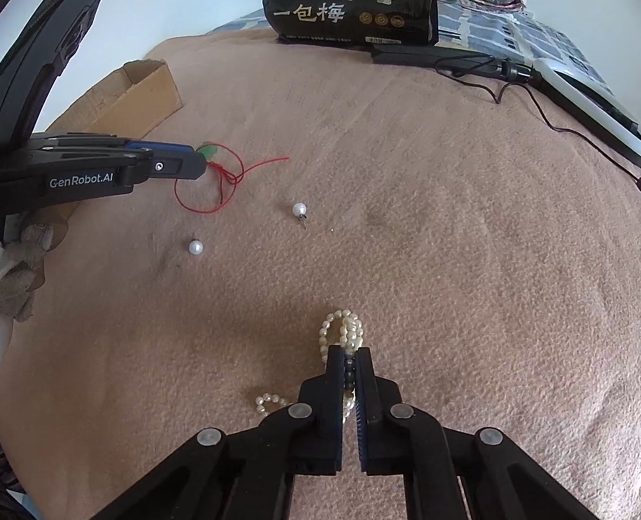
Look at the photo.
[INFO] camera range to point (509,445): 0.049 m
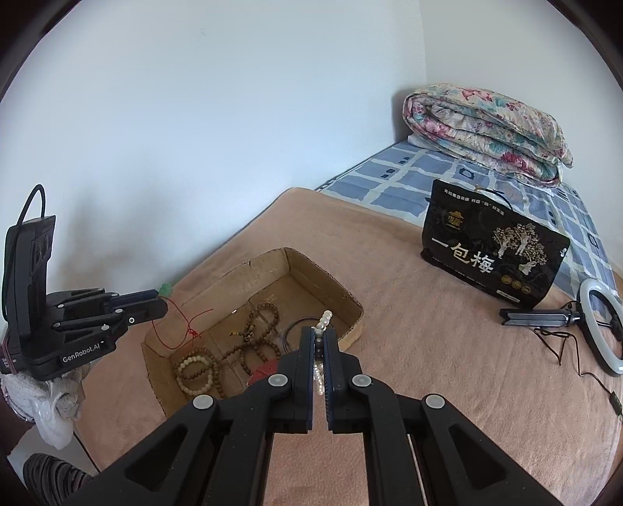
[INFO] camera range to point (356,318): 0.290 m
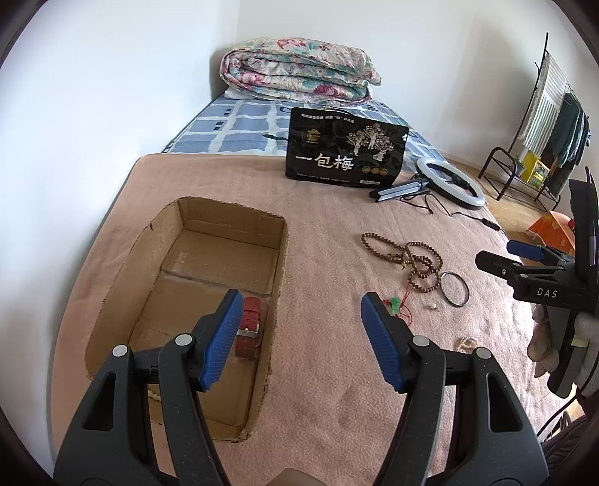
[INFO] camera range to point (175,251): 0.289 m
